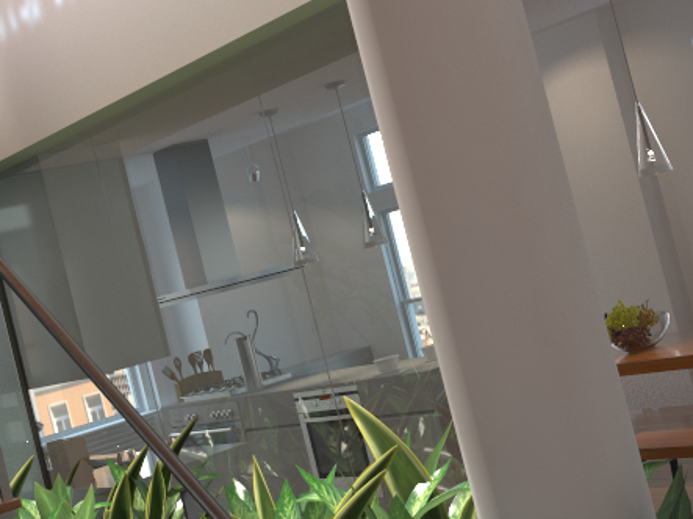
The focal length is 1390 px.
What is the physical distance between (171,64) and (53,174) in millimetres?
1359

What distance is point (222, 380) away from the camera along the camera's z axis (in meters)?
5.13

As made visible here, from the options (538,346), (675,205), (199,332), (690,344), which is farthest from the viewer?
(675,205)

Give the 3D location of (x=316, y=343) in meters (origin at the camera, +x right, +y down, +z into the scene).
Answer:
(-0.10, 0.27, 4.61)

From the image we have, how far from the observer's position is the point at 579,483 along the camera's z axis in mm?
2498

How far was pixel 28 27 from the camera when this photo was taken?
5466 mm

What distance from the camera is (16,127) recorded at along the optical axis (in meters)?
5.72

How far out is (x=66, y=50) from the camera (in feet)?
17.3

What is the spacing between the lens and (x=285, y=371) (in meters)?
4.79

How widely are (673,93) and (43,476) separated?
15.7 ft

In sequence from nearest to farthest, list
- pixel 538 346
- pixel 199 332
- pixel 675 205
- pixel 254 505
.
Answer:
pixel 538 346
pixel 254 505
pixel 199 332
pixel 675 205

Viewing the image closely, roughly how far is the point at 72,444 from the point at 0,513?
326 cm

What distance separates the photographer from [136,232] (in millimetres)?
5412

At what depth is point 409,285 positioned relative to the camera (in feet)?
13.7

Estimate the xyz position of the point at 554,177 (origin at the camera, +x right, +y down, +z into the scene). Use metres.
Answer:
(0.39, -0.15, 2.55)

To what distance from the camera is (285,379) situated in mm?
4798

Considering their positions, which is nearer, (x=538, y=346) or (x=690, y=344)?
(x=538, y=346)

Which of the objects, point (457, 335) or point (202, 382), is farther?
point (202, 382)

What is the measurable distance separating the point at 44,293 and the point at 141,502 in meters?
1.38

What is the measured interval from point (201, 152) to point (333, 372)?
0.96 m

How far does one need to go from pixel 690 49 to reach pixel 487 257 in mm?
6700

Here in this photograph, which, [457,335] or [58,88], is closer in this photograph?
[457,335]

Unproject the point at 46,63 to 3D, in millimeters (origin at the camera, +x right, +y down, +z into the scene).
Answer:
(-1166, -764, 5413)
